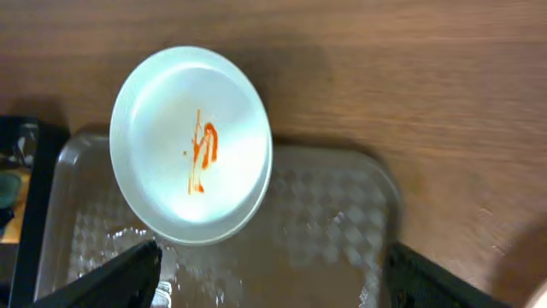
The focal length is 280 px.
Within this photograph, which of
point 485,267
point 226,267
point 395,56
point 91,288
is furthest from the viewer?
point 226,267

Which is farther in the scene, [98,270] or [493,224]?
[493,224]

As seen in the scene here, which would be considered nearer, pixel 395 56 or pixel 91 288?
pixel 91 288

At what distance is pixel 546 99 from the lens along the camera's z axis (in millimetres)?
206

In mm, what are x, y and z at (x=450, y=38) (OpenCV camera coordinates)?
(153, -98, 233)

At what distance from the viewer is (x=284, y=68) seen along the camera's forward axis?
0.924 feet

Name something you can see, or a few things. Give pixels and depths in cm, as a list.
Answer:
- tray [342,222]: 24.3 cm

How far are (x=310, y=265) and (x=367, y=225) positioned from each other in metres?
0.062

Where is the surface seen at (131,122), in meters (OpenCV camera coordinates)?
(-0.145, -0.031, 0.287)

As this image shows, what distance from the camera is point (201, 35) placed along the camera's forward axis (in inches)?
12.69

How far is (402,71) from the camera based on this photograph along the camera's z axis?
0.797 ft

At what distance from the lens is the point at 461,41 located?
0.755ft

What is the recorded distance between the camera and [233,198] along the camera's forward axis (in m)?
0.270

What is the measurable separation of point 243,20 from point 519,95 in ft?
0.859

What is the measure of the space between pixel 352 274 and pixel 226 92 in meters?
0.197

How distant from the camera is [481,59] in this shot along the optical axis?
224 mm

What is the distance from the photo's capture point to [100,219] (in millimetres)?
339

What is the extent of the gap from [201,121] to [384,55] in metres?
0.184
